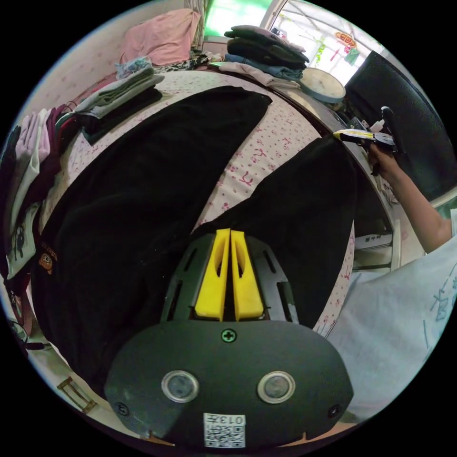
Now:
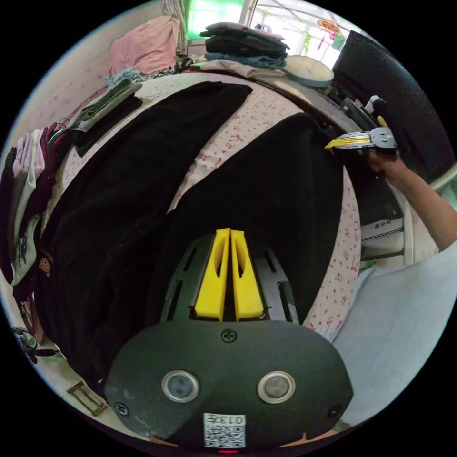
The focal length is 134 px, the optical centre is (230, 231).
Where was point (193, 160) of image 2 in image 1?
[222, 169]
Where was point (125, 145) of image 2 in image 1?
[148, 141]
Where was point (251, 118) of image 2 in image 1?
[271, 132]
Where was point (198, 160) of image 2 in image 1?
[227, 170]
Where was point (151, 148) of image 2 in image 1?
[179, 150]
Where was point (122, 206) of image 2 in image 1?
[151, 210]
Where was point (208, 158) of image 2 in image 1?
[236, 170]
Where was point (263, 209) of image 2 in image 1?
[284, 225]
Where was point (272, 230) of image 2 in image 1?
[290, 243]
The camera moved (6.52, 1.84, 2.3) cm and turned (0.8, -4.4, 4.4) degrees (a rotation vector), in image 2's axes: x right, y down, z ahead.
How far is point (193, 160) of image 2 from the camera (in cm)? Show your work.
In image 1: (222, 169)
Lens distortion: too large to triangulate
Depth ≈ 22.9 cm
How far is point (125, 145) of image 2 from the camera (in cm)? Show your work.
In image 1: (148, 141)
Lens distortion: too large to triangulate
Depth ≈ 20.8 cm
